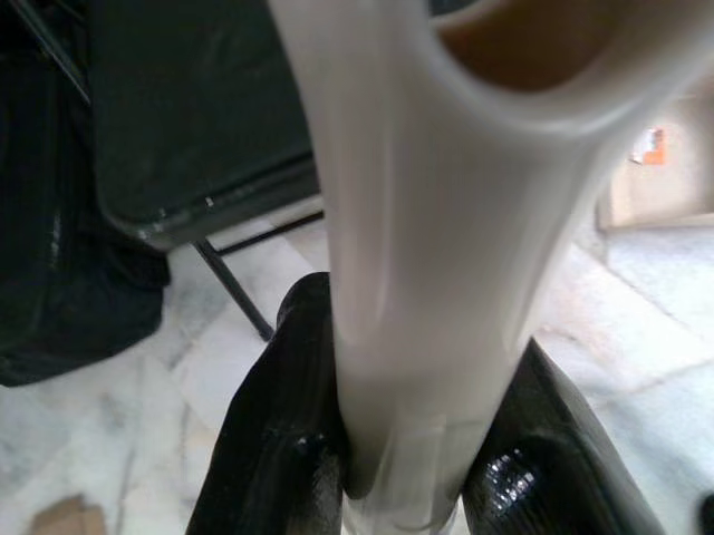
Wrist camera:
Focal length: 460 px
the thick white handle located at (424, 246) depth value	4.9 cm
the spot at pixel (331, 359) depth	6.5 cm
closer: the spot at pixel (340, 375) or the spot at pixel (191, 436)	The spot at pixel (340, 375)
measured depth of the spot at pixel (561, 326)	68.1 cm
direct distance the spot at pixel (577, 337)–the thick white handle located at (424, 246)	70.9 cm
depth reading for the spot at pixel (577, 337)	67.4 cm
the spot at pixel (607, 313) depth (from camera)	67.4 cm
